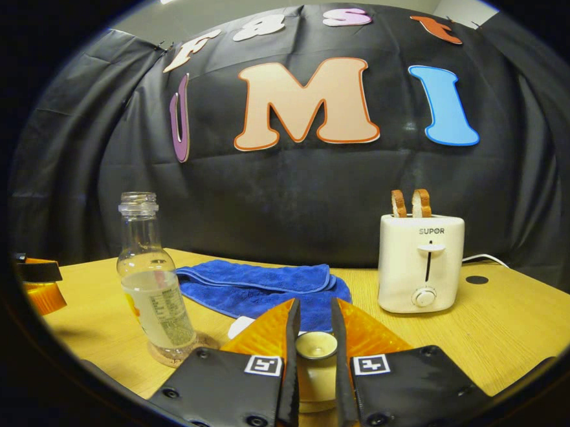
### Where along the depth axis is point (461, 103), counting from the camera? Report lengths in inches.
13.7

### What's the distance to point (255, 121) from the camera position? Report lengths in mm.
529

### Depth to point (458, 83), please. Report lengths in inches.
13.2

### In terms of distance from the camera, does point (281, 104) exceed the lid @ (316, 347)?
yes

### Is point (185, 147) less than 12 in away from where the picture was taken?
no

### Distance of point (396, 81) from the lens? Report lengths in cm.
41.2

